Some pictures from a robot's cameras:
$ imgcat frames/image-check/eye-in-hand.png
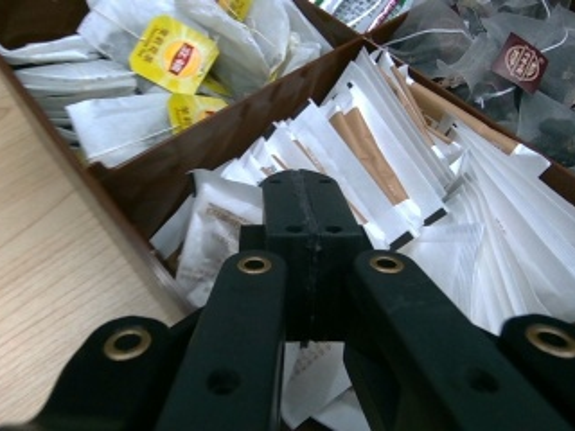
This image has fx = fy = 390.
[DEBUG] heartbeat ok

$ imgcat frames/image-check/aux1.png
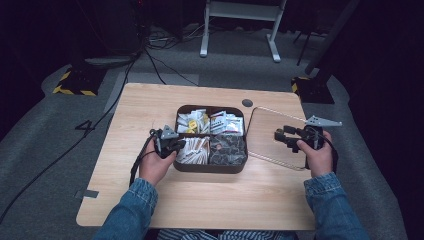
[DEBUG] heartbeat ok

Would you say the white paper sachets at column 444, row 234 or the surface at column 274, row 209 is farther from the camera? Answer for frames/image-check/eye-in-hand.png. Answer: white paper sachets at column 444, row 234
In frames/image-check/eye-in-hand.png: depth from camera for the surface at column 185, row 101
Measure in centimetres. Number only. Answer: 15.1
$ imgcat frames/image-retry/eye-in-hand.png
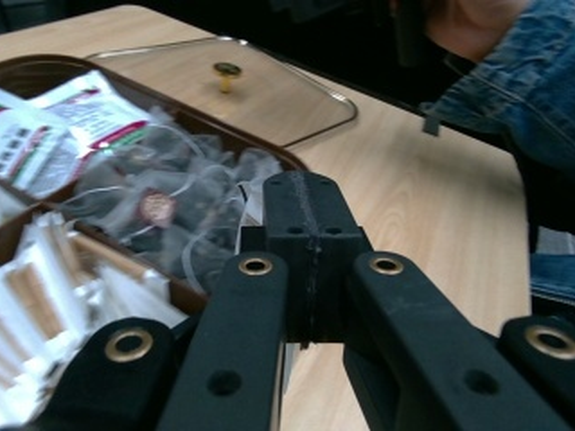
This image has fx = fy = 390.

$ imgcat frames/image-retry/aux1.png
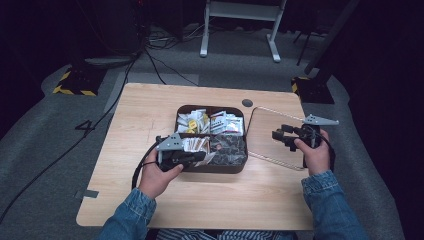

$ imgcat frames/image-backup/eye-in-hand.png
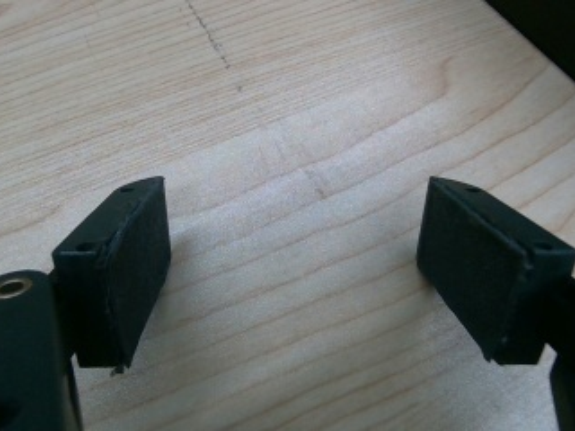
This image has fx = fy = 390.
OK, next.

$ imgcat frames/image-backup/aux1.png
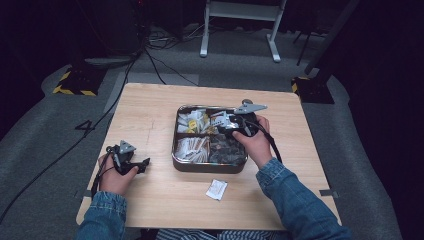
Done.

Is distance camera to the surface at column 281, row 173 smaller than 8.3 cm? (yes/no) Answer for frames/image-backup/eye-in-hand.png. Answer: No
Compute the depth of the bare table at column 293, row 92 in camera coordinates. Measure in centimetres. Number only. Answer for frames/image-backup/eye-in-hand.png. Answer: 12.9
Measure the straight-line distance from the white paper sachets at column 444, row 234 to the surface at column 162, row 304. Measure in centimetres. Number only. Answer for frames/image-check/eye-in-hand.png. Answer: 10.5
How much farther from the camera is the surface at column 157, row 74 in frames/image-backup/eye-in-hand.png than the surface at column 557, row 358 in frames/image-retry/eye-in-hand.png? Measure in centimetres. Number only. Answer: 7.3
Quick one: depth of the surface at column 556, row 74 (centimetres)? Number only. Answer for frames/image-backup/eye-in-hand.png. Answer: 13.7
